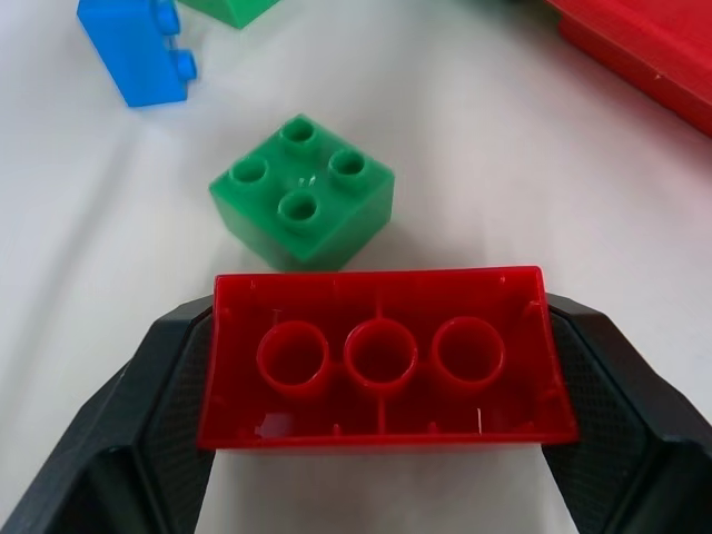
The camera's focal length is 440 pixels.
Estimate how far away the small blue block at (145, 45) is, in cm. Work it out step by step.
Real size ≈ 2.4 cm
Opposite edges: (103, 61), (178, 33)
Size in pixels = √((178 − 103)² + (61 − 33)²) = 80 px
Depth = focal length × real size / size in pixels = 440 × 2.4 / 80 = 13.2 cm
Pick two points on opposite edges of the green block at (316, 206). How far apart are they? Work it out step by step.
Real size ≈ 3.7 cm
Opposite edges: (258, 147), (359, 250)
Size in pixels = √((359 − 258)² + (250 − 147)²) = 144 px
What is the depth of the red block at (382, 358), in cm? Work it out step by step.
Real size ≈ 5.7 cm
Opposite edges: (211, 362), (556, 354)
Size in pixels = √((556 − 211)² + (362 − 354)²) = 345 px
Depth = focal length × real size / size in pixels = 440 × 5.7 / 345 = 7.3 cm
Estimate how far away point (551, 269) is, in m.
0.116
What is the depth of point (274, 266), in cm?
11.8
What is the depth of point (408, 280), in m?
0.078
